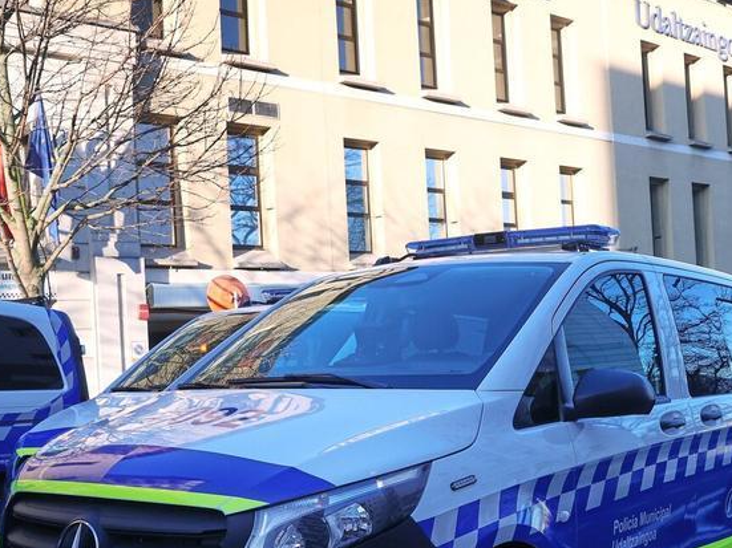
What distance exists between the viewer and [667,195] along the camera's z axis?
29247 mm

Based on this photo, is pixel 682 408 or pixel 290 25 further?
pixel 290 25

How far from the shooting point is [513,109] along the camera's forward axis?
989 inches

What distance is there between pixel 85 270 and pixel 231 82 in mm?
4303

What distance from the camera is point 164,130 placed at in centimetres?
1806

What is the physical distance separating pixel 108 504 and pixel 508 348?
1.53 metres

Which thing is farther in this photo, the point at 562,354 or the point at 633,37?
the point at 633,37

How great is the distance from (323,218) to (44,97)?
6.35m

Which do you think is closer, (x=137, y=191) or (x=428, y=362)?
(x=428, y=362)

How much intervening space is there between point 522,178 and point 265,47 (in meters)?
7.20

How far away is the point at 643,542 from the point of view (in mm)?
4782

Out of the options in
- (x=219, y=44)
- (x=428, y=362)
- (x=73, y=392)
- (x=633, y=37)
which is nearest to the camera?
(x=428, y=362)

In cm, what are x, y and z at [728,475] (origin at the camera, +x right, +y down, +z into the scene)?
(180, 100, 555)

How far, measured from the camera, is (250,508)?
3454 millimetres

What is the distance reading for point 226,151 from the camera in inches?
677

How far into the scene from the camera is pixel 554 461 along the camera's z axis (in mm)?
4252

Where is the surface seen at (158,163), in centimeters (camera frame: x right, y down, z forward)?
(-270, -144, 1593)

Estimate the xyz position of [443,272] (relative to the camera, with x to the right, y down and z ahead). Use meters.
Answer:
(0.34, -0.01, 5.11)

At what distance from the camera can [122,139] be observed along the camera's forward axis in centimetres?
1492

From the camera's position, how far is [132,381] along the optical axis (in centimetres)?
972

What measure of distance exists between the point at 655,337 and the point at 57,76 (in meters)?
12.8

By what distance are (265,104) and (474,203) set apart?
220 inches

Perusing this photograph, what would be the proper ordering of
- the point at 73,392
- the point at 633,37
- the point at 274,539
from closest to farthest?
the point at 274,539 < the point at 73,392 < the point at 633,37
